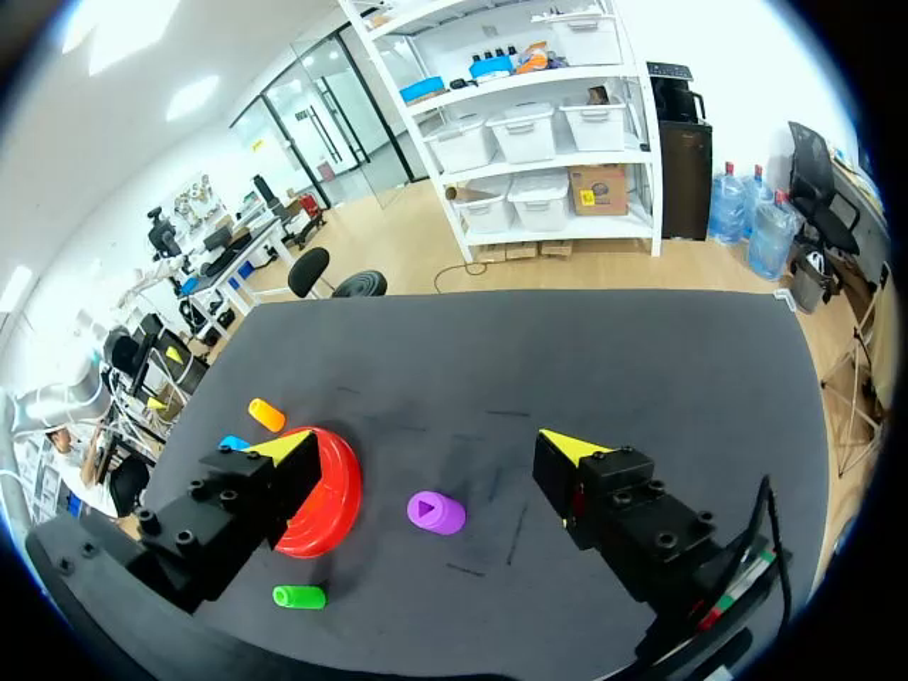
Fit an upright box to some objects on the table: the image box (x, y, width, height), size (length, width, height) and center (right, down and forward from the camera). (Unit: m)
1. purple cylinder: [407, 491, 60, 44], [0.033, 0.033, 0.054], [-0.009, 0.149, 0.225] m

